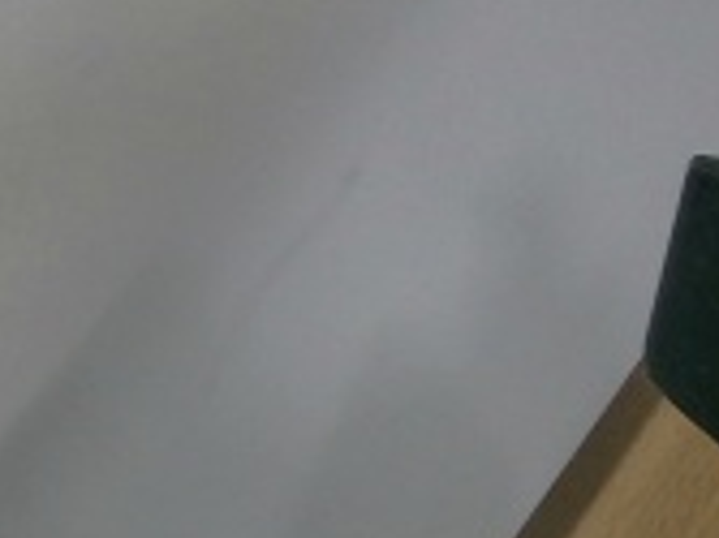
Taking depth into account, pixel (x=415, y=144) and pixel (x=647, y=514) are 5.8cm apart.
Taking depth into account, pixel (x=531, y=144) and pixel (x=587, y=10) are 2.6cm apart.
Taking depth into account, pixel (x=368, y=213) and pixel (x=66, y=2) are 6.5cm apart.
